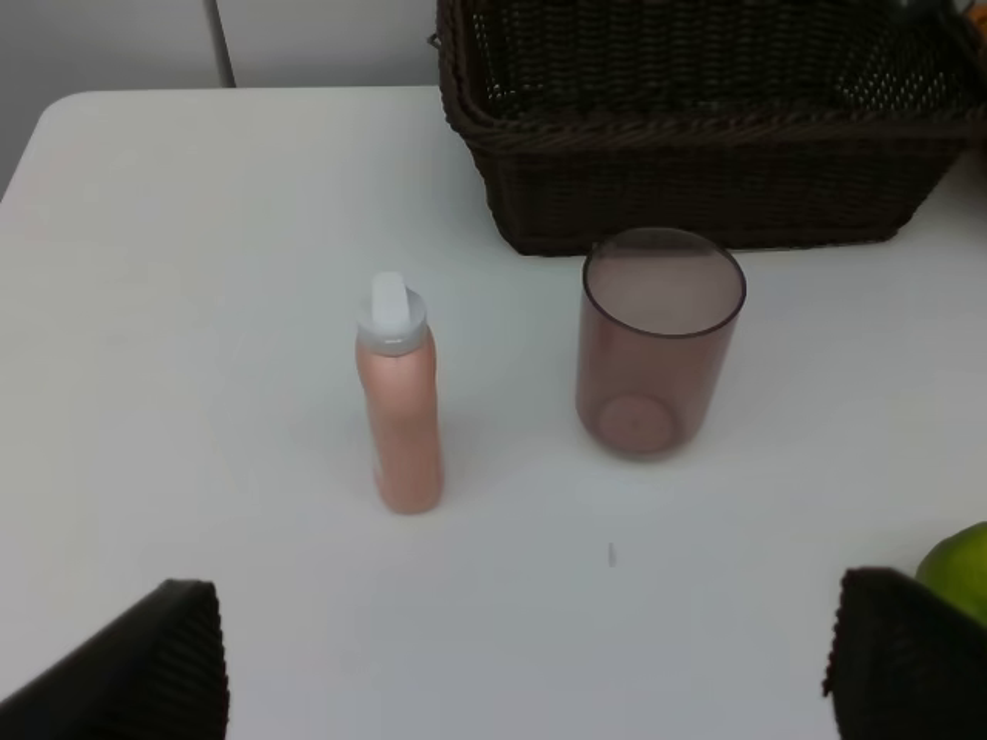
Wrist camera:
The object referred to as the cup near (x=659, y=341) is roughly 4.3 inches long.
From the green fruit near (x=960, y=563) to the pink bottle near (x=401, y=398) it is 8.9 inches.
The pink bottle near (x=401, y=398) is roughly 1.2 inches across.
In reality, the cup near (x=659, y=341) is 2.6 inches wide.
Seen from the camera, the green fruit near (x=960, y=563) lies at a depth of 14.4 inches.
